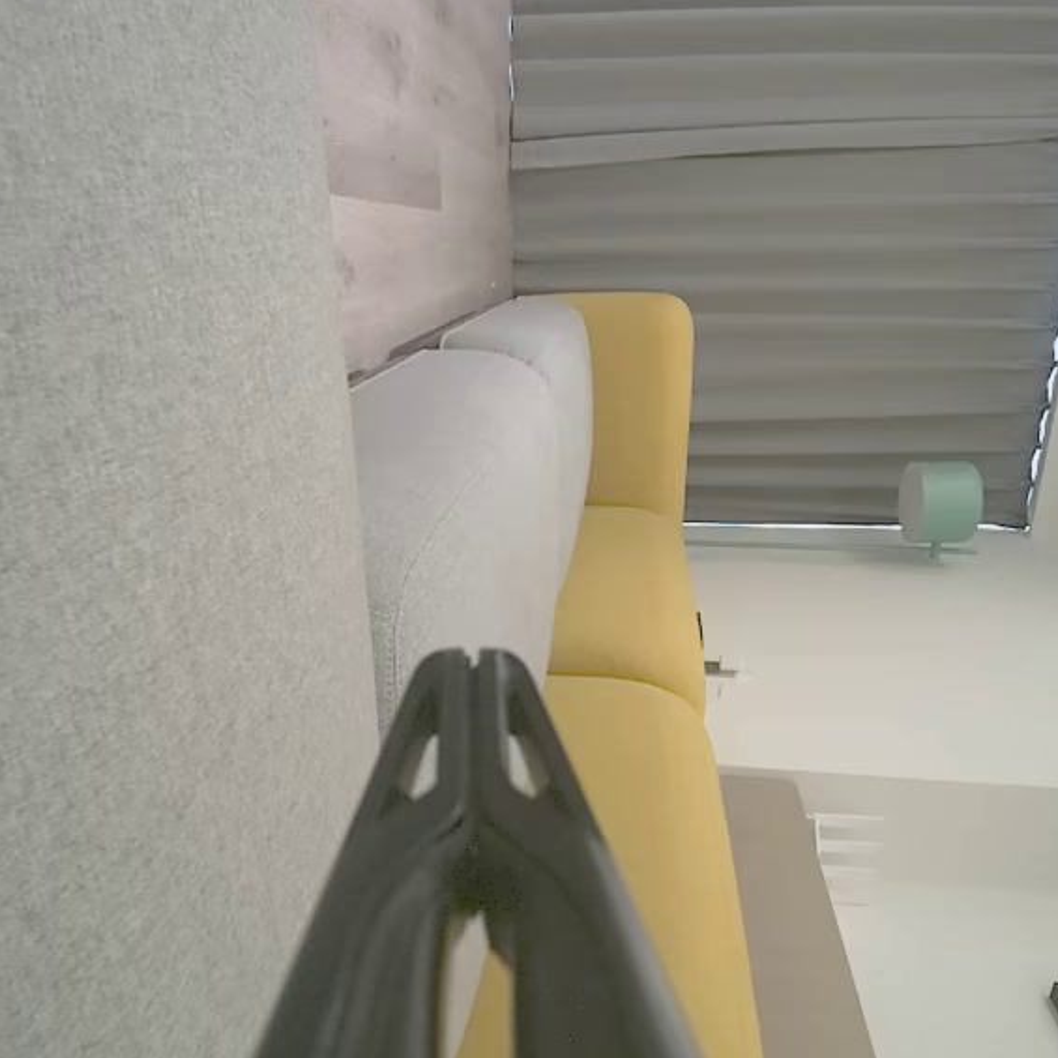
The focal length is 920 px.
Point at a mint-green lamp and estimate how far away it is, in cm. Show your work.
Location: (939, 502)
Edges: (940, 461), (940, 555)
Size in pixels = 555 − 461 = 94 px
Actual size ≈ 32.4 cm
Distance from the camera = focal length × actual size / size in pixels = 920 × 32.4 / 94 = 317.1 cm
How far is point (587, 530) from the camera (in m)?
2.557
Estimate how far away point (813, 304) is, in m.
3.368
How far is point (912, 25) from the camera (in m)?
2.995
